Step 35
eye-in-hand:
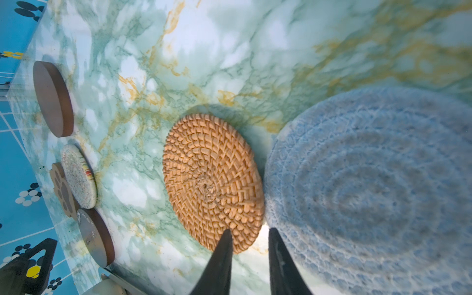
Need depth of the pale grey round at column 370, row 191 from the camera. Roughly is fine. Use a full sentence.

The distance from the camera to the pale grey round at column 370, row 191 is 0.08m.

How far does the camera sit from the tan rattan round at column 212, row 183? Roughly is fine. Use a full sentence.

The camera is separated from the tan rattan round at column 212, row 183 by 0.13m.

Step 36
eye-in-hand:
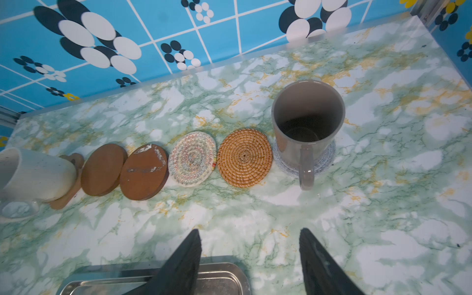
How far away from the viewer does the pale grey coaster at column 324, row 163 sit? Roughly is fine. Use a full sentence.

Relative to the camera, the pale grey coaster at column 324, row 163 sits at a depth of 0.27m.

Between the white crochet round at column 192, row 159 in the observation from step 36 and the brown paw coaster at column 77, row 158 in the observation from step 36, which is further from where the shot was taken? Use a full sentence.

Of the brown paw coaster at column 77, row 158 in the observation from step 36 and the white crochet round at column 192, row 159 in the observation from step 36, the more remote from the camera is the brown paw coaster.

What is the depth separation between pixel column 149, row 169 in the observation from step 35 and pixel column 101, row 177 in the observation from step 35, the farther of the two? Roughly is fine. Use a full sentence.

Seen from the camera, pixel column 101, row 177 in the observation from step 35 lies further off than pixel column 149, row 169 in the observation from step 35 by about 0.07m.

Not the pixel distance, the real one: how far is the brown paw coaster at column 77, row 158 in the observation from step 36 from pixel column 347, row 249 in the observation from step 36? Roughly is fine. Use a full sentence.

Measured in 3D, the distance from the brown paw coaster at column 77, row 158 in the observation from step 36 to pixel column 347, row 249 in the observation from step 36 is 0.58m.

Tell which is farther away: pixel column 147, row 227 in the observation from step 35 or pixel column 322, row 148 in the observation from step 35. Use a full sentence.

For pixel column 147, row 227 in the observation from step 35 versus pixel column 322, row 148 in the observation from step 35, the deeper object is pixel column 147, row 227 in the observation from step 35.

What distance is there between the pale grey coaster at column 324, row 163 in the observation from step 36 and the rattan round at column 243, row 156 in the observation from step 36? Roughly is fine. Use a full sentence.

A string stretched from the pale grey coaster at column 324, row 163 in the observation from step 36 to the rattan round at column 243, row 156 in the observation from step 36 would measure 0.14m.

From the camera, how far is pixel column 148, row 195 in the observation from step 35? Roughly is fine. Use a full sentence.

Pixel column 148, row 195 in the observation from step 35 is at a depth of 0.19m.

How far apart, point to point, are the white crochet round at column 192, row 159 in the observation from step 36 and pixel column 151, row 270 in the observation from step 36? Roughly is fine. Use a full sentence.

The real-world distance between the white crochet round at column 192, row 159 in the observation from step 36 and pixel column 151, row 270 in the observation from step 36 is approximately 0.18m.

